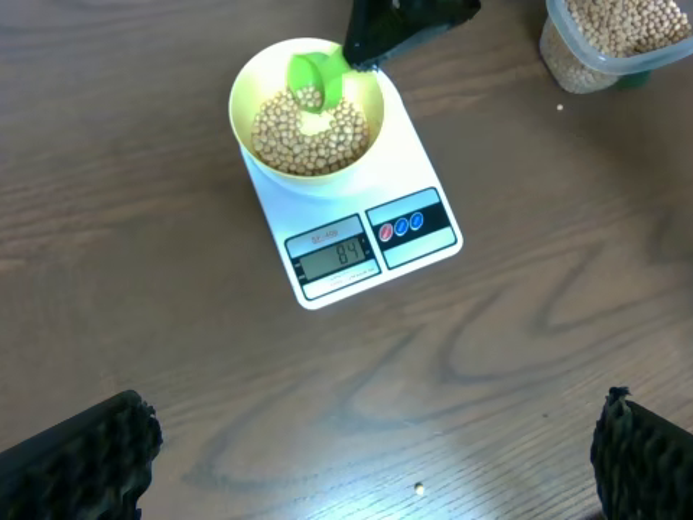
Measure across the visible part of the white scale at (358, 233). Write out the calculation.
True size ~ 15.1 cm
Edge pixels: (269, 225), (428, 158)
Apparent size = sqrt((428 - 269)**2 + (225 - 158)**2) = 173 px
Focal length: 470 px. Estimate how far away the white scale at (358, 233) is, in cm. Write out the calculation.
Distance = focal length * true size / apparent size = 470 * 15.1 / 173 = 41.0 cm
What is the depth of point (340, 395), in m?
0.381
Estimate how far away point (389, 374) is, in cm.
38.9
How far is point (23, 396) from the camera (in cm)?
35.6
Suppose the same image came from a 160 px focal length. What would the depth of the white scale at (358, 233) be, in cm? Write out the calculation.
Distance = focal length * true size / apparent size = 160 * 15.1 / 173 = 14.0 cm
